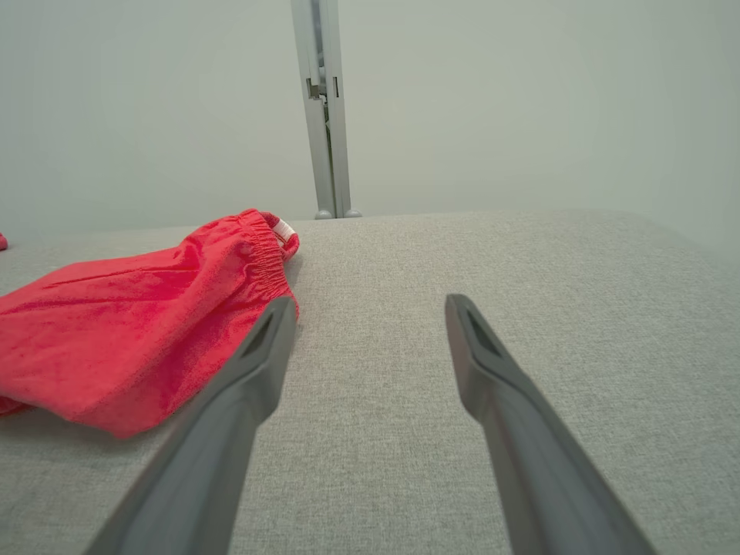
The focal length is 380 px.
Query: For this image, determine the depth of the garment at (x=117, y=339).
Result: The garment at (x=117, y=339) sits about 21.7 centimetres away.
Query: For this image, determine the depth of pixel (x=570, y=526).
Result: Pixel (x=570, y=526) sits about 5.4 centimetres away.
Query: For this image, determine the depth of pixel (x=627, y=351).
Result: Pixel (x=627, y=351) sits about 26.5 centimetres away.
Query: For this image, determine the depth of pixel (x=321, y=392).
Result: Pixel (x=321, y=392) sits about 24.0 centimetres away.
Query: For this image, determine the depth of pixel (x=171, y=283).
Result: Pixel (x=171, y=283) sits about 24.7 centimetres away.
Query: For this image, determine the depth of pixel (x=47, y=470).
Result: Pixel (x=47, y=470) sits about 20.1 centimetres away.
